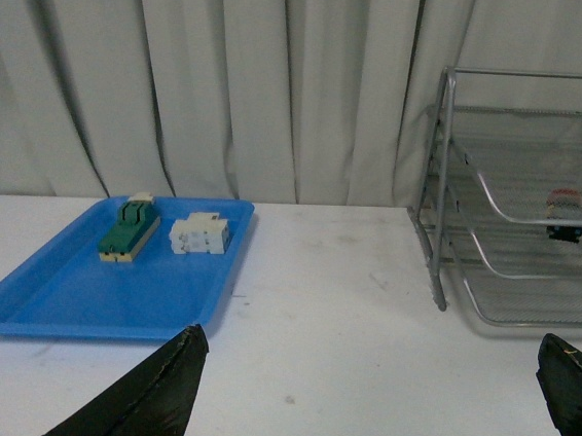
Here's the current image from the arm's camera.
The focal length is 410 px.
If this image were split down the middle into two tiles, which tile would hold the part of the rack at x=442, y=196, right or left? right
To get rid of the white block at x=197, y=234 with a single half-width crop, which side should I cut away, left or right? left
